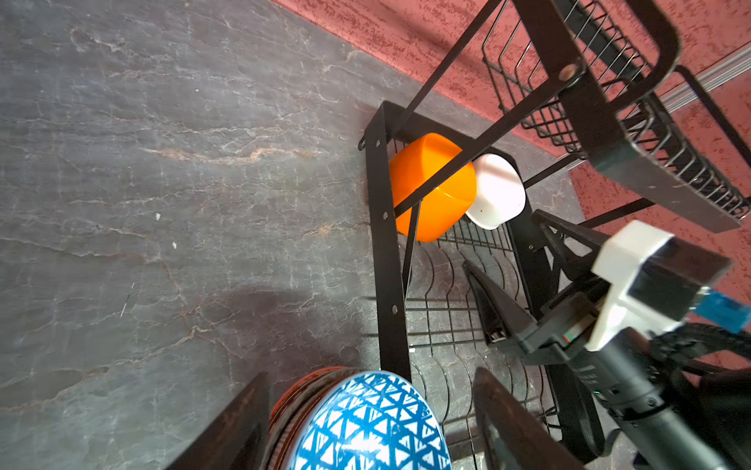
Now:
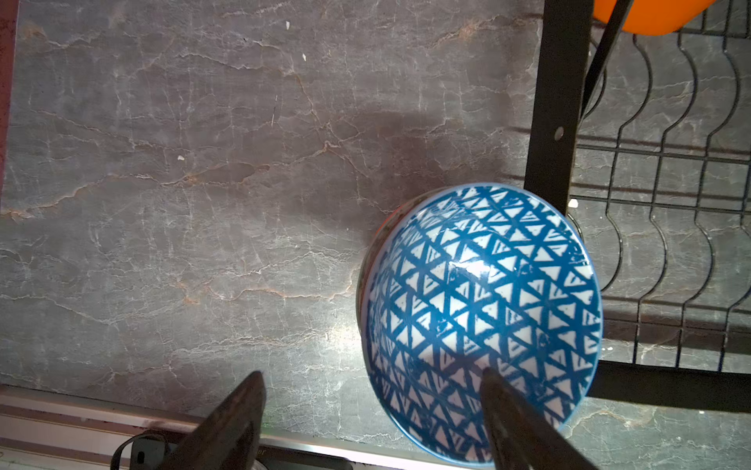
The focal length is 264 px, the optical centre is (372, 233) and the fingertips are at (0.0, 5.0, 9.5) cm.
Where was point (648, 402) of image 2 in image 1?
out of view
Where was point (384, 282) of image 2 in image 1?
out of view
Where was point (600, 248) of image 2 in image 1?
[434, 381]
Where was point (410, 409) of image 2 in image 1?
out of view
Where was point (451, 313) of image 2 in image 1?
out of view
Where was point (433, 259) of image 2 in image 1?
[322, 444]
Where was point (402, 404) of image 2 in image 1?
out of view
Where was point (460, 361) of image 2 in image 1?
out of view
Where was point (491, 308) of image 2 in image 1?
out of view
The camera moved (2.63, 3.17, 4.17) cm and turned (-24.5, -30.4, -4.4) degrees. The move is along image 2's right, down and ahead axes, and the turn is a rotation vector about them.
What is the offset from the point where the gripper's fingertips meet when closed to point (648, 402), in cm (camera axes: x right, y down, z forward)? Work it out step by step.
In image 1: out of view, so can't triangulate
Estimated depth: about 16.6 cm
Right of the camera: about 17.4 cm
Down from the camera: about 10.0 cm
From the fingertips = (right, down, depth) - fingertips = (17.4, 10.0, 16.6) - (0.0, 5.0, 9.5) = (17.4, 5.0, 7.1) cm
Would the fingertips close on that exact spot? no
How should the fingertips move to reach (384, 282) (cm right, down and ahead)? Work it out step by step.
In image 1: out of view, so can't triangulate
Estimated depth: about 14.1 cm
Right of the camera = (x - centre x) * depth / focal length = (384 - 372) * 14.1 / 264 = 0.6 cm
Down from the camera = (y - centre y) * depth / focal length = (282 - 233) * 14.1 / 264 = 2.6 cm
From the fingertips = (right, down, depth) - fingertips = (0.6, 2.6, 14.1) - (0.0, 5.0, 9.5) = (0.6, -2.4, 4.6) cm
Would the fingertips close on that exact spot? no
